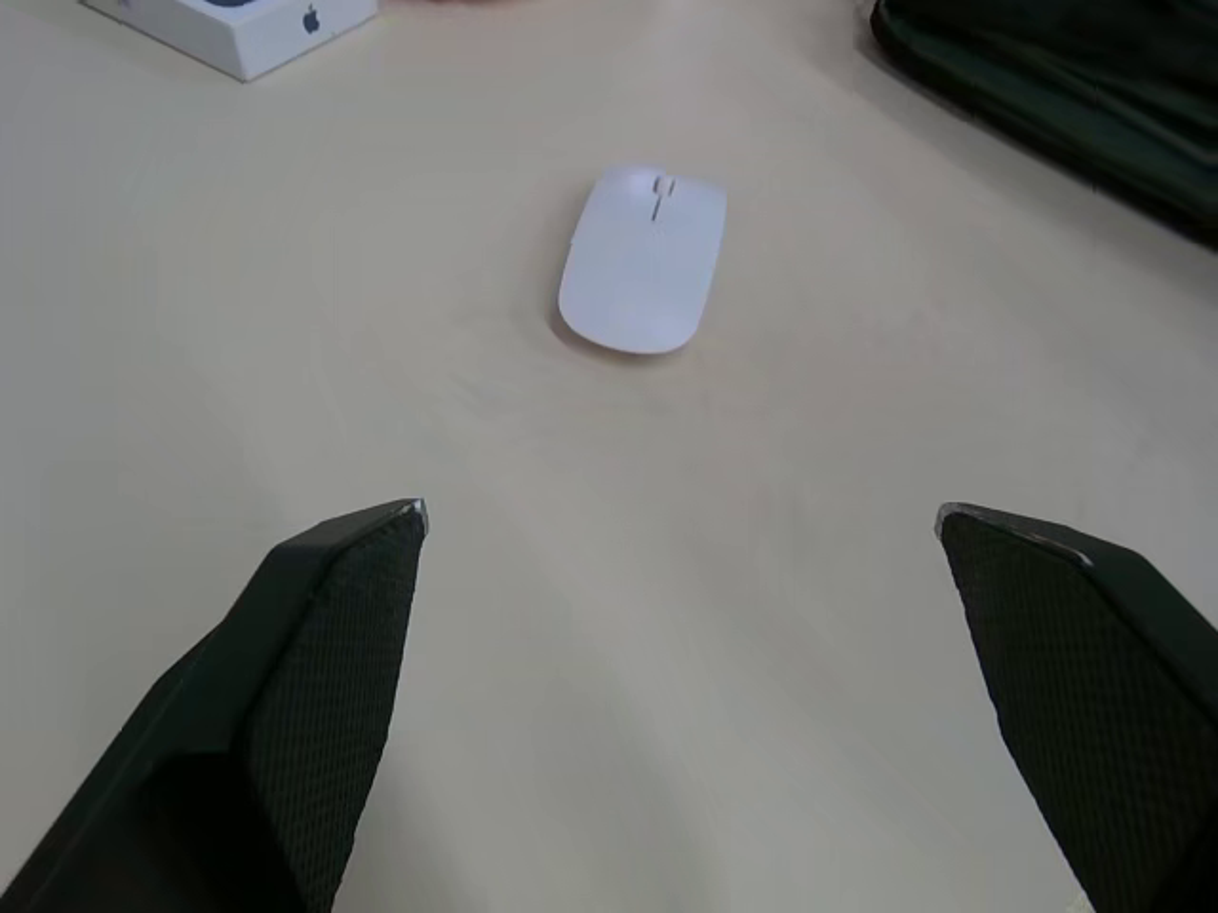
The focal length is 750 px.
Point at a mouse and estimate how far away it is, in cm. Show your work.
Position in the image: (646, 257)
Endpoints: (572, 242), (711, 280)
Span in the image = sqrt((711 - 572)**2 + (280 - 242)**2) = 144 px
Actual span ~ 5.6 cm
Distance from the camera = focal length * actual span / span in the image = 750 * 5.6 / 144 = 29.2 cm
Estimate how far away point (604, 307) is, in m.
0.268
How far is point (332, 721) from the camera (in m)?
0.070
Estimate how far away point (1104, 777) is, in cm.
6.8
